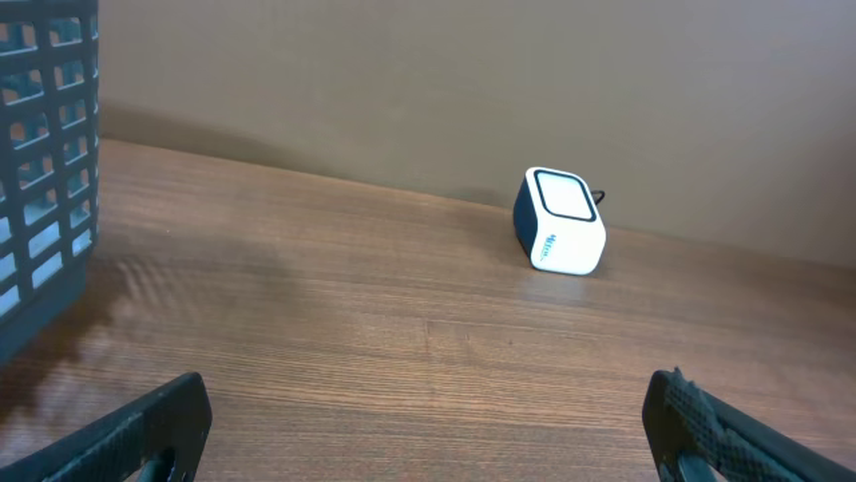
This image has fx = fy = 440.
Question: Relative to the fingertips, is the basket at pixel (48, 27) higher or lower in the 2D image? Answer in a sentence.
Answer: In the 2D image, the basket at pixel (48, 27) appears higher than the fingertips.

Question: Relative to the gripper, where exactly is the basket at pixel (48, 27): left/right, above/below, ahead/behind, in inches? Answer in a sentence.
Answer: Getting the fingertips onto the basket requires moving 7.6 inches left, 2.9 inches up and 6.8 inches forward.

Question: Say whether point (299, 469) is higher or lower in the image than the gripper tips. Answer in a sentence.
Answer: In the image, point (299, 469) appears lower than the gripper tips.

